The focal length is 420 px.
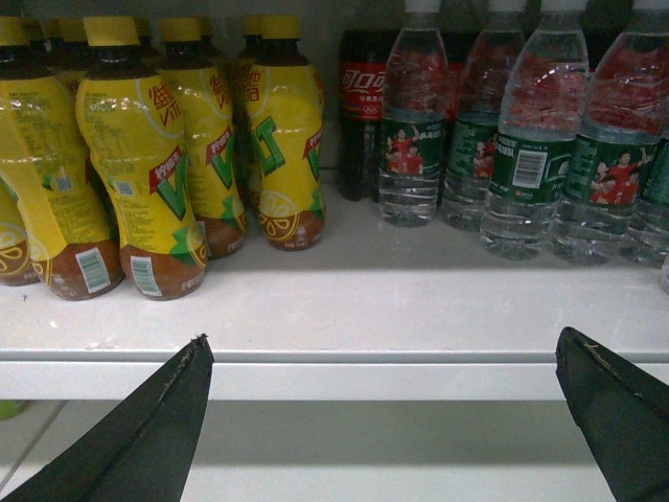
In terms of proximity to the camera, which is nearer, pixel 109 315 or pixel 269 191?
pixel 109 315

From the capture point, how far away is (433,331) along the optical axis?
324 mm

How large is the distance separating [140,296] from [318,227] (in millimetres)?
172

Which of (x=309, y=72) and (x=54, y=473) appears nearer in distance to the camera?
(x=54, y=473)

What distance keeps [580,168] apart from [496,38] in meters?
0.14

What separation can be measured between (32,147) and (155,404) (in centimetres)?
29.4

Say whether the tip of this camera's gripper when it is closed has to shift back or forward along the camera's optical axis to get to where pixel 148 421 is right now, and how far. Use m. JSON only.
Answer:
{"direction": "back", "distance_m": 0.029}

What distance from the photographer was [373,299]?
0.36 metres

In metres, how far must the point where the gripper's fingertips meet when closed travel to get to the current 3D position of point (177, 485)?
0.05

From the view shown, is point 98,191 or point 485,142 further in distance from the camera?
point 485,142

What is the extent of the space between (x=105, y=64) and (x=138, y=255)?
0.442ft

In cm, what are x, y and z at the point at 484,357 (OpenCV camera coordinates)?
(10.3, 7.0, 30.5)

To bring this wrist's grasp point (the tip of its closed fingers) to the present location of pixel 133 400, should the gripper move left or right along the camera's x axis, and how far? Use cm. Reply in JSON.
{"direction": "left", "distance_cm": 4.7}

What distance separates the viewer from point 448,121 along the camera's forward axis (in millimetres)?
434

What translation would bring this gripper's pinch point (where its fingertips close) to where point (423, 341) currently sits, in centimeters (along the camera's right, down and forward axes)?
(5.1, 3.7, 21.3)

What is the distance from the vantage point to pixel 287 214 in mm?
396

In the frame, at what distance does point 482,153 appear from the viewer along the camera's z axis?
418mm

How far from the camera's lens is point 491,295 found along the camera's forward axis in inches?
14.32

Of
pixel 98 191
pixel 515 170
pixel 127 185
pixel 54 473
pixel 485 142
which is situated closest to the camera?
pixel 54 473

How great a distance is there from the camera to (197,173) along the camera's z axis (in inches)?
14.26

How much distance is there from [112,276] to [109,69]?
16.7cm

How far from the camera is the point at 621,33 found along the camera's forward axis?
0.33 metres

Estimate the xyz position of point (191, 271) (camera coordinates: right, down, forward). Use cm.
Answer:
(-12.5, 0.8, 34.9)

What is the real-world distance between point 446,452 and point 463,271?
257 millimetres

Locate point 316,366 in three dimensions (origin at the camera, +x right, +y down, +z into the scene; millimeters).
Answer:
(-19, 74, 297)

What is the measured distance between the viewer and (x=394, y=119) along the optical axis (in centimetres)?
41.7

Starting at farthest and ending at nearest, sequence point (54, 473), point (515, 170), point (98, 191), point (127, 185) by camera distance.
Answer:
point (515, 170) > point (98, 191) > point (127, 185) > point (54, 473)
